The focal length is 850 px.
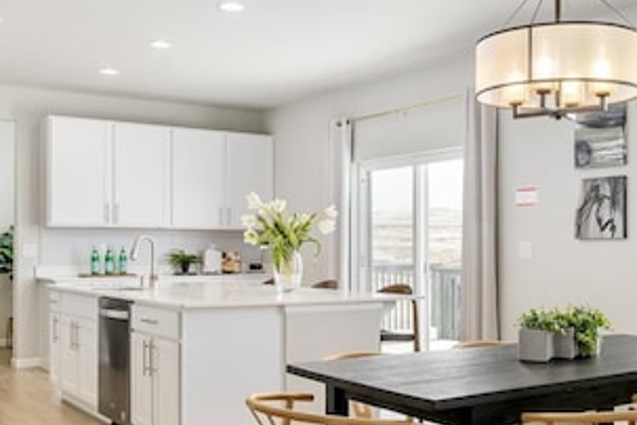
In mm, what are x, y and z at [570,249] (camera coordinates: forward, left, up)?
(5330, -1619, -237)

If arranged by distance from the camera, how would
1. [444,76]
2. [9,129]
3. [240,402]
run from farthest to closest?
[9,129] > [444,76] > [240,402]

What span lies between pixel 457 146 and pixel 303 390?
261 centimetres

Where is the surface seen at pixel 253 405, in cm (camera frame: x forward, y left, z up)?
(239, 18, -54)

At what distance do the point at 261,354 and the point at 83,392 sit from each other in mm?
1739

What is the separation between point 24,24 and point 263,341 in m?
2.73

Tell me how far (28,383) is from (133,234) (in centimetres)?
182

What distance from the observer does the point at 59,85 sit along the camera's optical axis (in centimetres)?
777

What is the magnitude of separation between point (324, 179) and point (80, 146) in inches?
85.4

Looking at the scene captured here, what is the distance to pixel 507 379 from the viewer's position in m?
2.52

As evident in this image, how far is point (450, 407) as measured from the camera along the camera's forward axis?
2.22 metres

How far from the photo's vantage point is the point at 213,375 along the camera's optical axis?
172 inches

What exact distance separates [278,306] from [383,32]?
217cm

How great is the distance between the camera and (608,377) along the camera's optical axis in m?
2.59

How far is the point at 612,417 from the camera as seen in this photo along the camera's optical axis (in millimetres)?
2171

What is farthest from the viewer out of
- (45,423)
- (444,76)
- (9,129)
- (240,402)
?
(9,129)

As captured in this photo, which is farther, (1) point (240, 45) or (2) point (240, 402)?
(1) point (240, 45)

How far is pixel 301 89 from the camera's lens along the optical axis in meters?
7.79

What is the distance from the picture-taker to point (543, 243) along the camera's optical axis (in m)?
5.55

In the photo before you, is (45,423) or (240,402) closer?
(240,402)

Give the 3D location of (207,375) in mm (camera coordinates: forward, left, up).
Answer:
(4345, 565, -835)

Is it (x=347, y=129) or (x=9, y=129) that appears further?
(x=9, y=129)

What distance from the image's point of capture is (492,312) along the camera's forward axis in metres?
5.77
